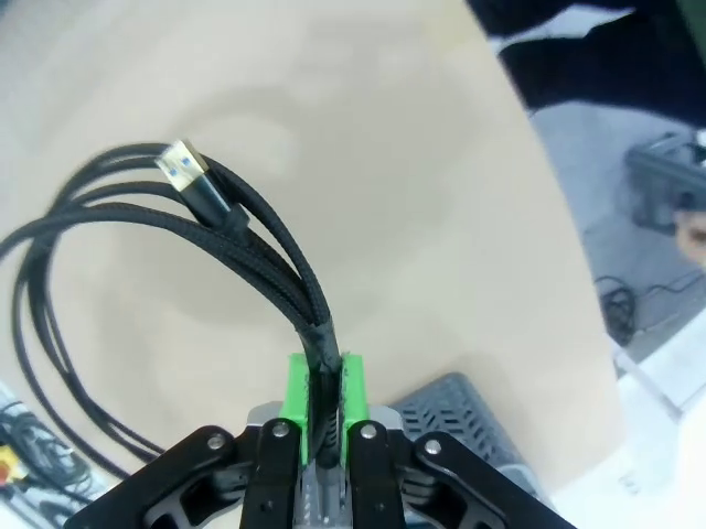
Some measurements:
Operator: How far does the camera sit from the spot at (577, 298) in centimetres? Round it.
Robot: Approximately 34 centimeters.
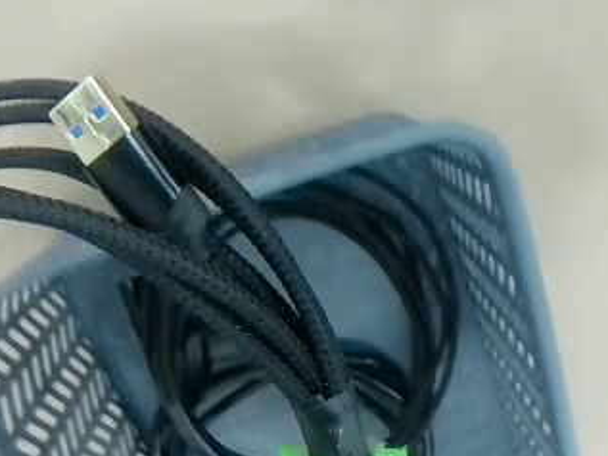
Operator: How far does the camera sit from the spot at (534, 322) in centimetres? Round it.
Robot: Approximately 24 centimeters.
